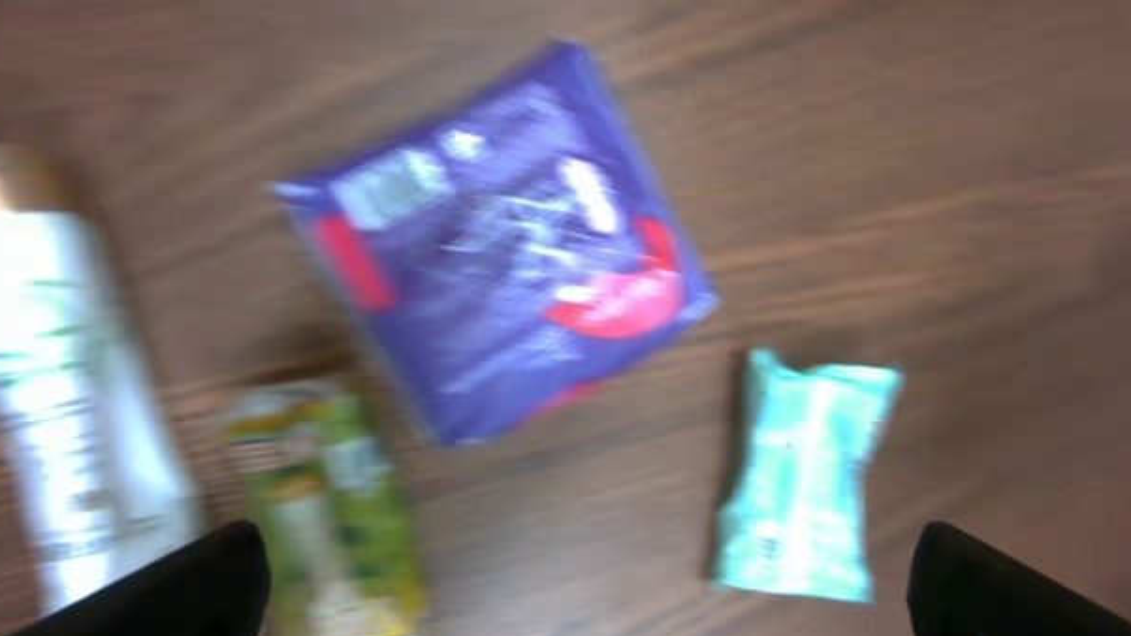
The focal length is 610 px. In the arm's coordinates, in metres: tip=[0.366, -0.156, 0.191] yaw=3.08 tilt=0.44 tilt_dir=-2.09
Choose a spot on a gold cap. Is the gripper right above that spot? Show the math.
Gold cap: at (17, 187)
Going straight down, the gripper lands at: (499, 405)
Offset right in the picture ≈ -0.169 m
Offset up in the picture ≈ 0.079 m
Picture right, in the arm's axes = (cos(yaw), sin(yaw)) = (cos(3.08), sin(3.08)) = (-0.998, 0.062)
Picture up, in the arm's axes = (-sin(yaw), cos(yaw)) = (-0.062, -0.998)
Move = offset right × picture right + offset up × picture up = -0.169 × (-0.998, 0.062) + 0.079 × (-0.062, -0.998) = (0.164, -0.089) m
Target = tip + move = (0.366, -0.156) + (0.164, -0.089) = (0.530, -0.245) m
Length of the move = √(0.164² + (-0.089)²) = 0.187 m
Lined up (within 0.02 m)? 0.187 ≥ 0.02, so no
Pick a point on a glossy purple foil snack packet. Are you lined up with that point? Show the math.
Glossy purple foil snack packet: at (493, 236)
Going straight down, the gripper lands at: (499, 405)
Offset right in the picture ≈ -0.002 m
Offset up in the picture ≈ 0.064 m
Picture right, in the arm's axes = (cos(yaw), sin(yaw)) = (cos(3.08), sin(3.08)) = (-0.998, 0.062)
Picture up, in the arm's axes = (-sin(yaw), cos(yaw)) = (-0.062, -0.998)
Move = offset right × picture right + offset up × picture up = -0.002 × (-0.998, 0.062) + 0.064 × (-0.062, -0.998) = (-0.002, -0.064) m
Target = tip + move = (0.366, -0.156) + (-0.002, -0.064) = (0.364, -0.220) m
Length of the move = √((-0.002)² + (-0.064)²) = 0.064 m
Lined up (within 0.02 m)? 0.064 ≥ 0.02, so no
